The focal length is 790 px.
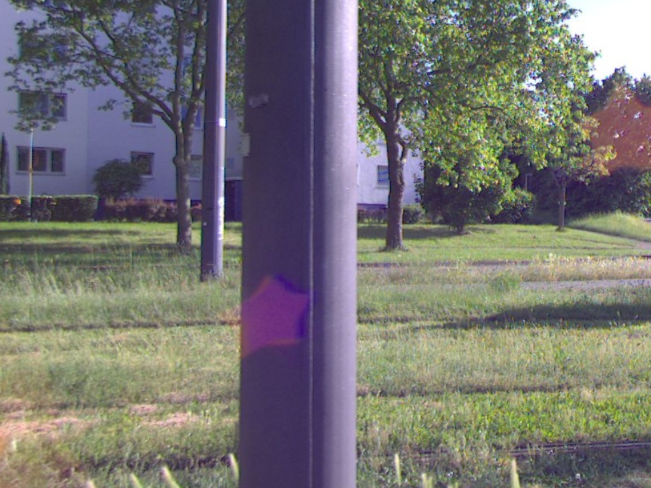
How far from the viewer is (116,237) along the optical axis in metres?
29.6

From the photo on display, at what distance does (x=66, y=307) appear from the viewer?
1049 centimetres

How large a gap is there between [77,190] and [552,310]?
32611mm

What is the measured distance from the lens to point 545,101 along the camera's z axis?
25610mm

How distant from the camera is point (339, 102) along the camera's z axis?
7.08 ft

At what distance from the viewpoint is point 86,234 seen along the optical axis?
2999 centimetres

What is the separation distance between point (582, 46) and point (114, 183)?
25.9 m

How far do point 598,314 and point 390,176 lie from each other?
18.5 metres

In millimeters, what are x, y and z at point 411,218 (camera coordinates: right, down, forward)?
(4825, -1402, 44217)

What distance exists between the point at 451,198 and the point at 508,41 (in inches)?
626

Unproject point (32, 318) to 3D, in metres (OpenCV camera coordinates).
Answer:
(-3.25, 0.81, 9.91)

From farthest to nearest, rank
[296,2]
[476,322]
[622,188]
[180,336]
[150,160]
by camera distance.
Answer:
[622,188] > [150,160] > [476,322] > [180,336] > [296,2]

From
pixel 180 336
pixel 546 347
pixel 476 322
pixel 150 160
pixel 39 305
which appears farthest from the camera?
pixel 150 160

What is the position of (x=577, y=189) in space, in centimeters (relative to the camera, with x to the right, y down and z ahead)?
(1915, -395, 5776)

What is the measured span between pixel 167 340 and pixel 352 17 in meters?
6.05

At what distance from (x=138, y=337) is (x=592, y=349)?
453 cm

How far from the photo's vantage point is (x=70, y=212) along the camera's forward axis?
131 ft

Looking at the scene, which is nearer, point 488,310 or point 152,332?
point 152,332

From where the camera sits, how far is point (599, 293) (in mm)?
11749

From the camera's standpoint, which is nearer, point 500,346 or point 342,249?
point 342,249

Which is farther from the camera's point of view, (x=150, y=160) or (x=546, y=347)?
(x=150, y=160)

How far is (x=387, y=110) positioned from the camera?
92.9 ft

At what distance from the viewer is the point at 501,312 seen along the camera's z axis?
10.7 meters
